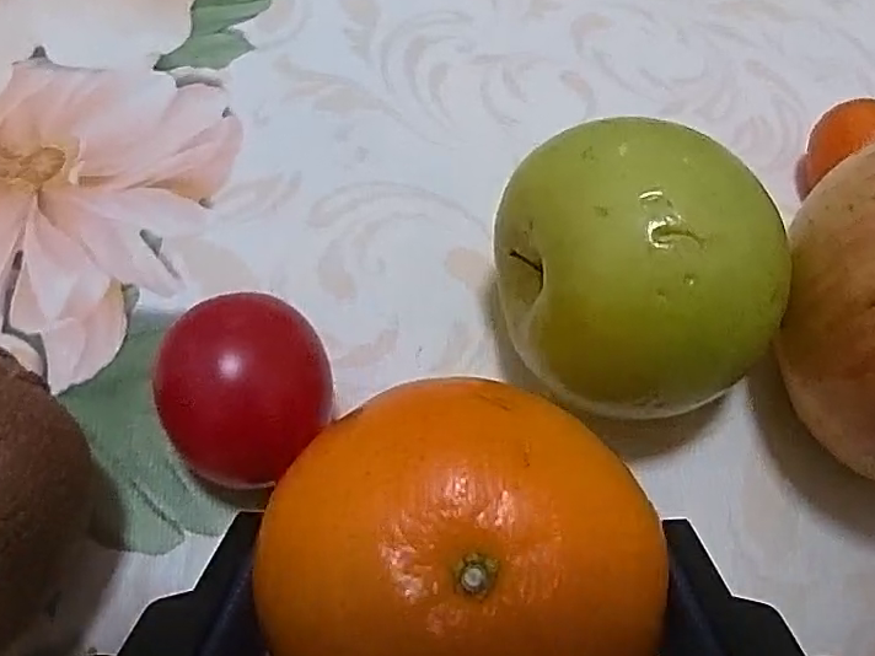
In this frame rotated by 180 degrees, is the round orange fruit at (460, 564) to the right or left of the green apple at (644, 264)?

right

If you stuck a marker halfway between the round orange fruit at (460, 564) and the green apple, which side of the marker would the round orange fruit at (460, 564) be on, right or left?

left

